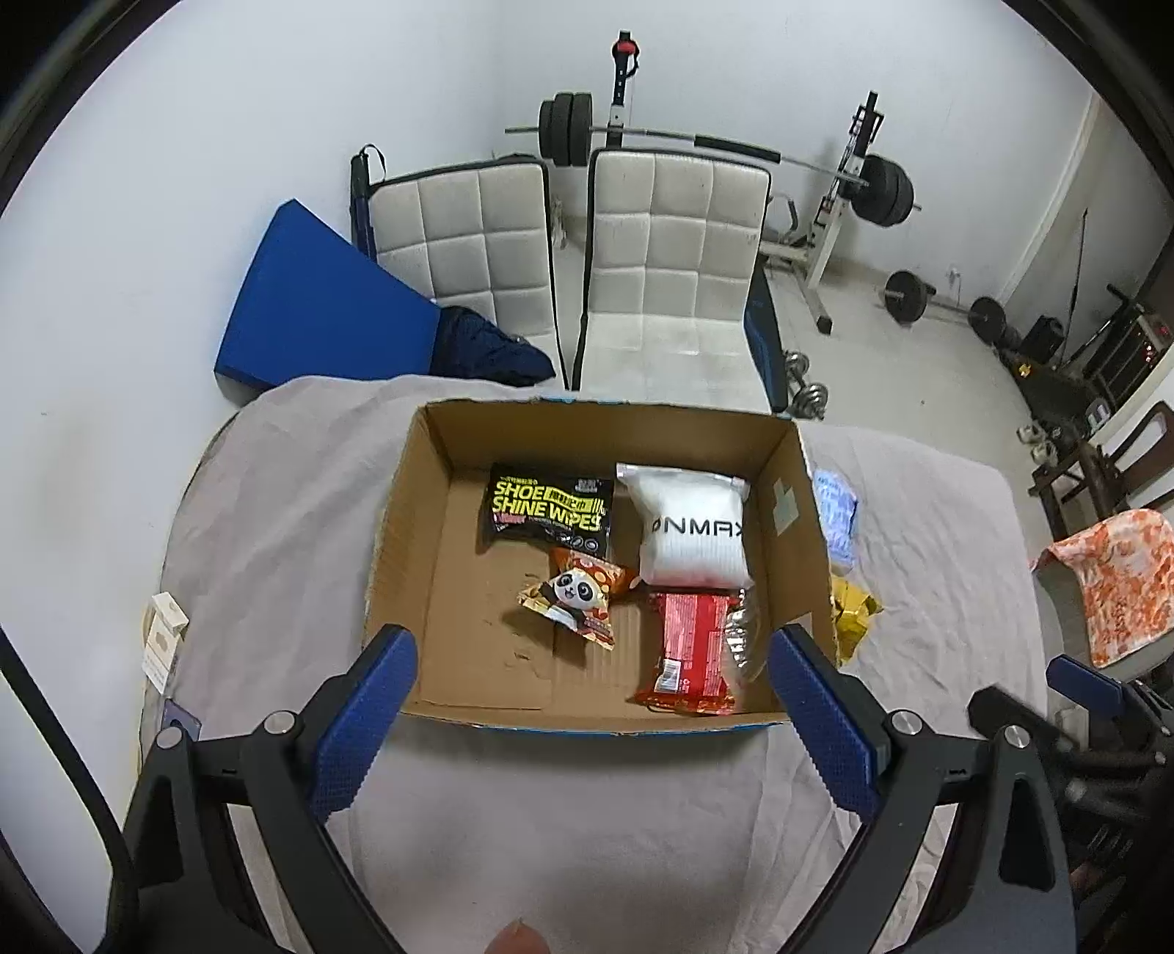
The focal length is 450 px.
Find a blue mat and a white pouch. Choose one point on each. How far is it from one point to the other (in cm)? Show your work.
Blue mat: pixel (309, 309), depth: about 54.9 cm
White pouch: pixel (690, 529), depth: about 36.5 cm
Gap across the image: about 60.1 cm
Depth gap = 54.9 - 36.5 = 18.4 cm
Straight-line distance = sqrt(gap across the image^2 + depth gap^2) = sqrt(60.1^2 + 18.4^2) = 62.9 cm
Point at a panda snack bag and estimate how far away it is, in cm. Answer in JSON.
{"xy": [575, 595], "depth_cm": 35.1}
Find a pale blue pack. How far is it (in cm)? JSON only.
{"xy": [837, 514], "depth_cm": 40.5}
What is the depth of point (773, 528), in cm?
40.3
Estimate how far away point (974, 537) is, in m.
0.433
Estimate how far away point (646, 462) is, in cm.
43.4
